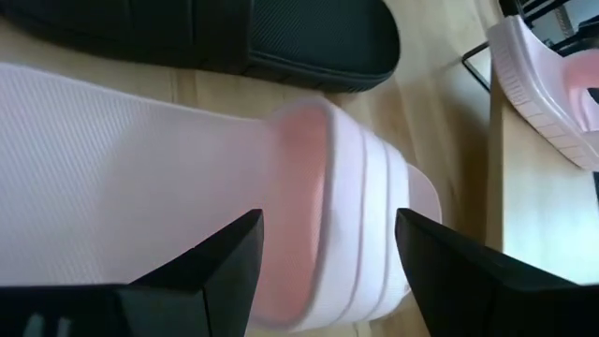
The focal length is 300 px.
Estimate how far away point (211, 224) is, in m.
0.152
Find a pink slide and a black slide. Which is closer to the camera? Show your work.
Pink slide: pixel (134, 171), depth ≈ 14.0 cm
Black slide: pixel (319, 45), depth ≈ 19.6 cm
Comparison: 14.0 < 19.6
Answer: pink slide
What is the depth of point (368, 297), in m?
0.138
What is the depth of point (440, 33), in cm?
35.2
